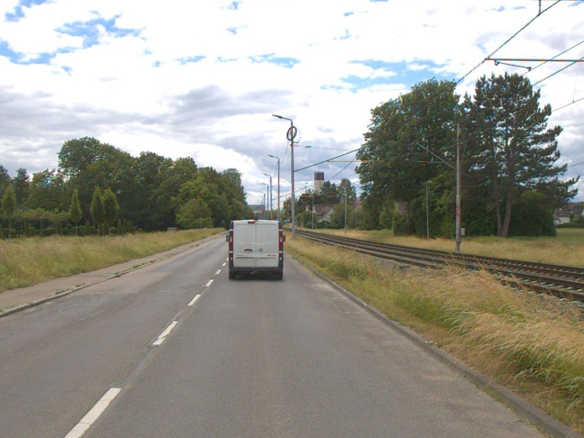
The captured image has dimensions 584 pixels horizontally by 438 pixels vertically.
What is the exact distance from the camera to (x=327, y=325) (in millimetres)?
13218

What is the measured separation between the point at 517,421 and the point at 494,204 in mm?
69447

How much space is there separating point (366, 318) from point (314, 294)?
18.3 ft

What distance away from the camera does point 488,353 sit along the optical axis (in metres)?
8.83

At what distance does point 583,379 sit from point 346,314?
9574mm

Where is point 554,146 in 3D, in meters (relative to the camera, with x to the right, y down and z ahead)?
(26.17, -6.92, 76.81)

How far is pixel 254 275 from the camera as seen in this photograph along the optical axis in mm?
24516

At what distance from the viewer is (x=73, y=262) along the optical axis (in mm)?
29182

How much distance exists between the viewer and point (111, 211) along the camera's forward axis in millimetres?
77224

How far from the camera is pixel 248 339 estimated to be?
1124 centimetres

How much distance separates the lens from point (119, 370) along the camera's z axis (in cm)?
865

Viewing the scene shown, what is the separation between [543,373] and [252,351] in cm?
396

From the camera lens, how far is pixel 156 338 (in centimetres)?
1145

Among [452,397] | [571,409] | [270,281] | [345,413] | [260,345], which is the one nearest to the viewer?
[571,409]

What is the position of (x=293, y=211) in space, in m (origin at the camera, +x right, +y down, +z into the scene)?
(0.11, -0.52, 53.09)

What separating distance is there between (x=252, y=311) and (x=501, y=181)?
6231 centimetres

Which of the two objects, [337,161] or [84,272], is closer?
[84,272]

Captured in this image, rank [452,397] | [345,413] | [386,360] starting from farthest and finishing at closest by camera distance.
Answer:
[386,360] → [452,397] → [345,413]

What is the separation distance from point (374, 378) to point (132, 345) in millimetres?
3980

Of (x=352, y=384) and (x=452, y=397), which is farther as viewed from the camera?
(x=352, y=384)

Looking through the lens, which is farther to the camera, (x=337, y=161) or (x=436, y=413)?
(x=337, y=161)

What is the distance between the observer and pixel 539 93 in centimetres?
7364

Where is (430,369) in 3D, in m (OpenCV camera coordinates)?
(1.62, 1.68, 8.88)
